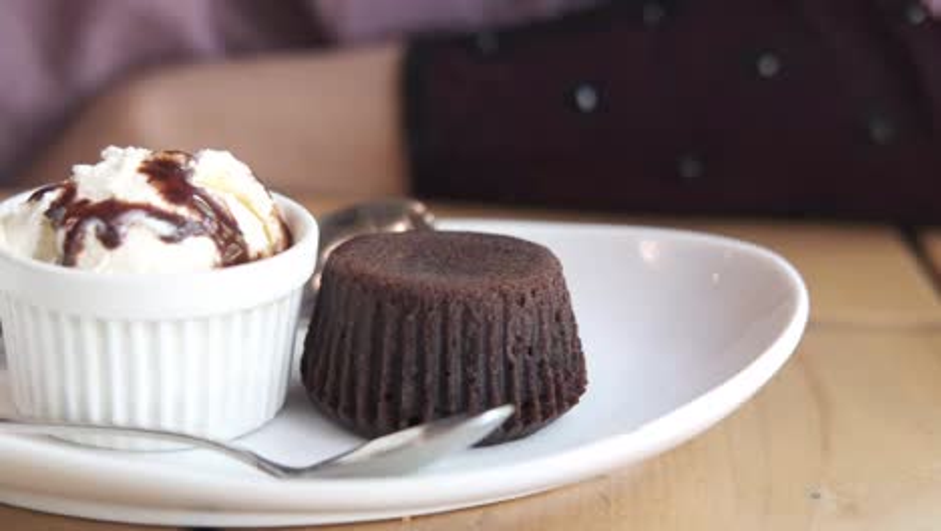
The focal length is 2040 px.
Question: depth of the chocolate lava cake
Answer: Around 53.0 cm.

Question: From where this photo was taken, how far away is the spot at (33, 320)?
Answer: Around 52.2 cm.

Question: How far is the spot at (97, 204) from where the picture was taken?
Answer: Around 51.9 cm.

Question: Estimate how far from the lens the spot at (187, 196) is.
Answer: Around 52.6 cm.

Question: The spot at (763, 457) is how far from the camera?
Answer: Around 54.4 cm.

